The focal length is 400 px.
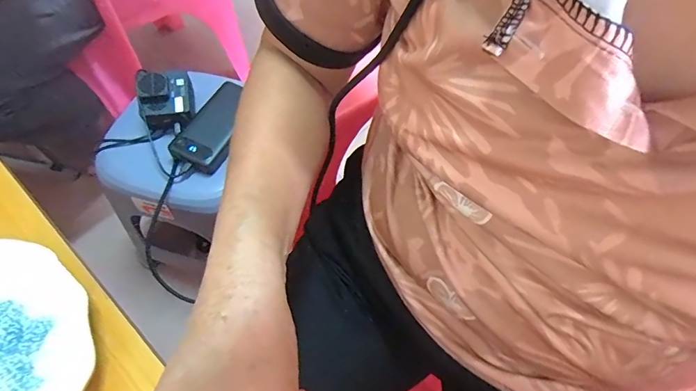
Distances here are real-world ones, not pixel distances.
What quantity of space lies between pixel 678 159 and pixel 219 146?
1.756 ft

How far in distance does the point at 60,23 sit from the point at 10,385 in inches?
23.11

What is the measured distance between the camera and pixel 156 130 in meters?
0.609

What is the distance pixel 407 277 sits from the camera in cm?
30.7

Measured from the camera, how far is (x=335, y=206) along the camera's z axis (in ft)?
1.450

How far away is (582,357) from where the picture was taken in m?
0.233

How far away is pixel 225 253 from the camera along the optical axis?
0.194m

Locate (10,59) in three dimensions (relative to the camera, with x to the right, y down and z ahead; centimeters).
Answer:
(-47.8, -19.2, 56.5)

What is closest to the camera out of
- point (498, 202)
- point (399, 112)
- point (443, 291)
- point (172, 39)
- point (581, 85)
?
point (581, 85)

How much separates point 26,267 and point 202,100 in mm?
439

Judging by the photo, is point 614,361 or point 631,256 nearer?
point 631,256

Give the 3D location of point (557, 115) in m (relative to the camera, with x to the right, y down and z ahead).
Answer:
(0.096, -0.036, 0.183)

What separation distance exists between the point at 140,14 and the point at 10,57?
269 mm

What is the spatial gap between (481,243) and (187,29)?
127.7 cm

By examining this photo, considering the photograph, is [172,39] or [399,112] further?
[172,39]

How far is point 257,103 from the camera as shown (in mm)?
287

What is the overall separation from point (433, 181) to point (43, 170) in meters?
0.895

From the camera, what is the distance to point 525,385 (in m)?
0.281

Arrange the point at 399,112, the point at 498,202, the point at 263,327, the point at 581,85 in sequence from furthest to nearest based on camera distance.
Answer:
the point at 399,112
the point at 498,202
the point at 263,327
the point at 581,85

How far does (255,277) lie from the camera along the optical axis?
7.39 inches

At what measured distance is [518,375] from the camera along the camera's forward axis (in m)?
0.281

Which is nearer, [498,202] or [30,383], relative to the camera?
[498,202]

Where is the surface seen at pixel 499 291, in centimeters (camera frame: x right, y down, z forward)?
(9.3, 5.9, 24.5)
